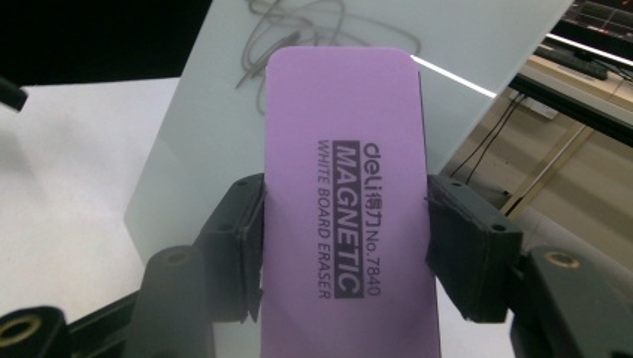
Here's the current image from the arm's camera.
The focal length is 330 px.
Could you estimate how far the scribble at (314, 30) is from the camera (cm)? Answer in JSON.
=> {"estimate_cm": 18.5}
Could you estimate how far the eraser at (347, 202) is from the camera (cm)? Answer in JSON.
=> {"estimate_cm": 8.4}
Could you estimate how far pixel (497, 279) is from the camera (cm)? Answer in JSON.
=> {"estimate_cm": 6.6}
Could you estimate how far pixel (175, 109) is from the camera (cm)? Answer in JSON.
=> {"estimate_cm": 27.0}
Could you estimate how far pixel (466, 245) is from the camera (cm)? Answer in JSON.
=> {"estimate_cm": 7.0}
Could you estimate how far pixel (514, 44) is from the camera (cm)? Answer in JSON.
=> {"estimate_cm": 12.3}
